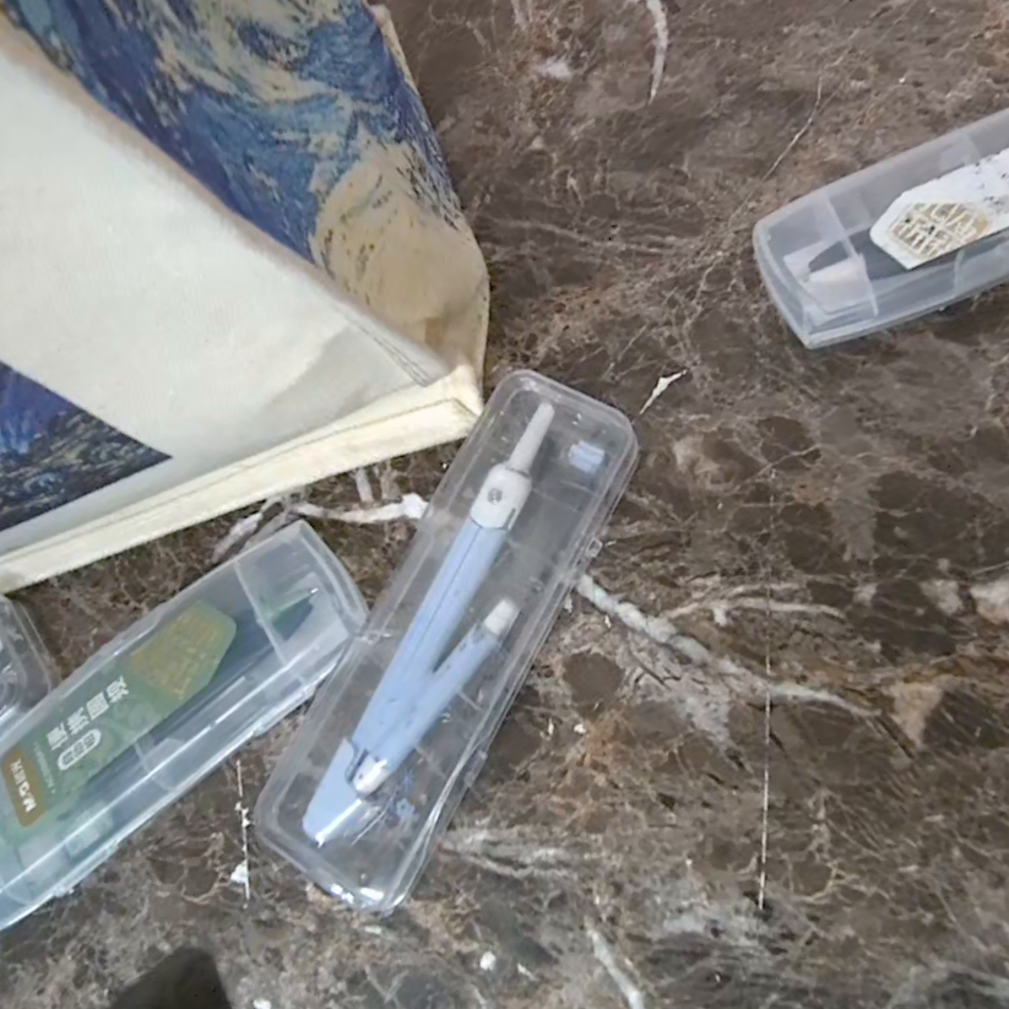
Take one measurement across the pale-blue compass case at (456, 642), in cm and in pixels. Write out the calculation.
Real span ≈ 4.7 cm
Opposite edges: (380, 598), (522, 680)
Span in the image = √((522 − 380)² + (680 − 598)²) = 164 px
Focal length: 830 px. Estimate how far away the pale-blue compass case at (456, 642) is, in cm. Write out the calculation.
Distance = focal length × real span ÷ span in the image = 830 × 4.7 ÷ 164 = 23.8 cm
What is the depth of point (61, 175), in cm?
12.8
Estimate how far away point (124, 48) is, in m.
0.128
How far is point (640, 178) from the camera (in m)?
0.275
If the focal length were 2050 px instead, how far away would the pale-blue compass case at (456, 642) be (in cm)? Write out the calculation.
Distance = focal length × real span ÷ span in the image = 2050 × 4.7 ÷ 164 = 58.8 cm
